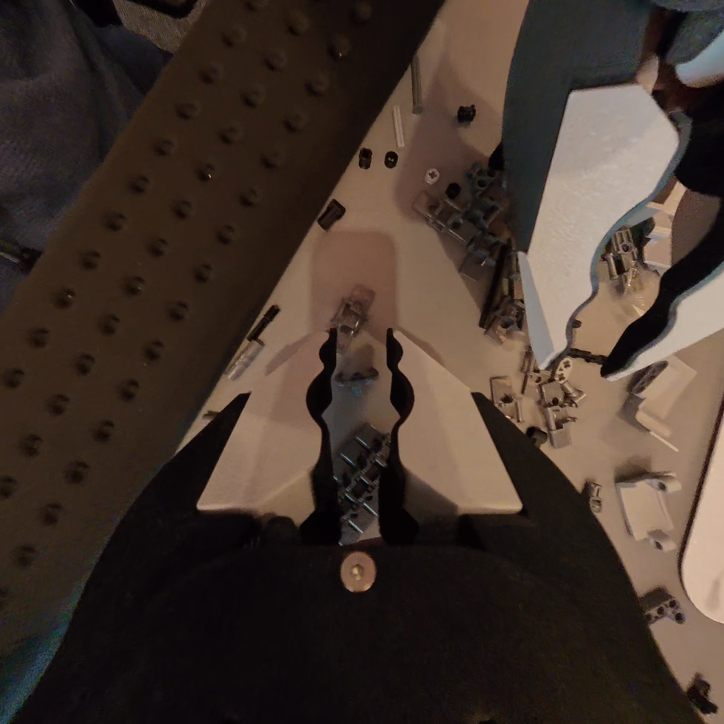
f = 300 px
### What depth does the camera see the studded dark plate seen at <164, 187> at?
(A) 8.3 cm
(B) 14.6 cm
B

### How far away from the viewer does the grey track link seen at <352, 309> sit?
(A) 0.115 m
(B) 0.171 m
B

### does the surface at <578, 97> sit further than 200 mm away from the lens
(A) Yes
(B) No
B

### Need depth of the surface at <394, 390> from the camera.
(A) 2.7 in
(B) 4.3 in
B

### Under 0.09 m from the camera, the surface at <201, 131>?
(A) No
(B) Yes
A

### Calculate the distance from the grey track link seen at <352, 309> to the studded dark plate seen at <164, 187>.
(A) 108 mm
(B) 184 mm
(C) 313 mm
A

